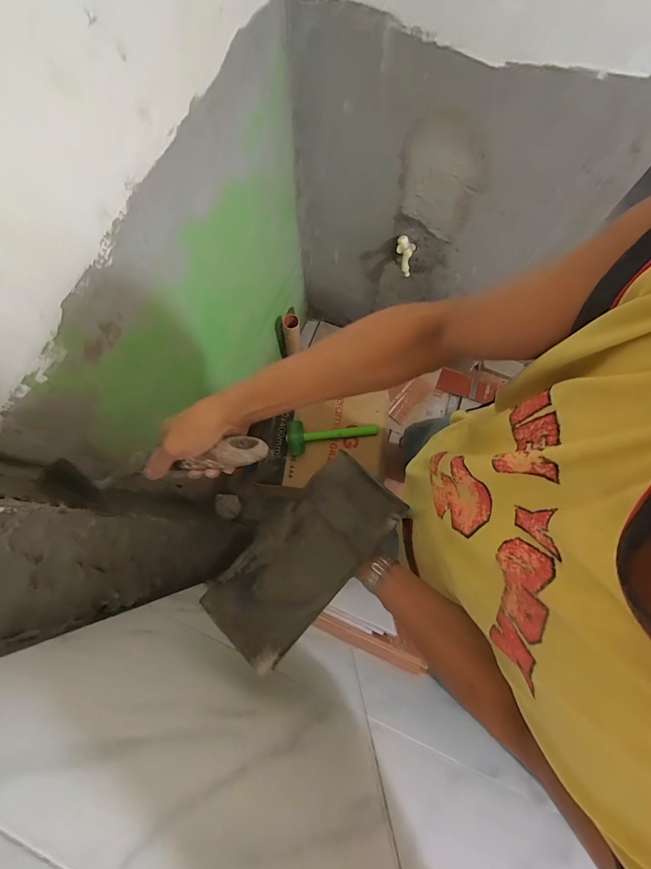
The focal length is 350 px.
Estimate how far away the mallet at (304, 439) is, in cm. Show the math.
Edges: (286, 428), (378, 434)
Physical span ≈ 32.5 cm
Apparent span = √((378 − 286)² + (434 − 428)²) = 92 px
Distance from the camera = focal length × physical span ÷ apparent span = 350 × 32.5 ÷ 92 = 123.6 cm
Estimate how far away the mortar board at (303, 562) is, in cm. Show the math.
Edges: (377, 480), (228, 640)
Physical span ≈ 31.7 cm
Apparent span = √((377 − 228)² + (640 − 480)²) = 219 px
Distance from the camera = focal length × physical span ÷ apparent span = 350 × 31.7 ÷ 219 = 50.7 cm
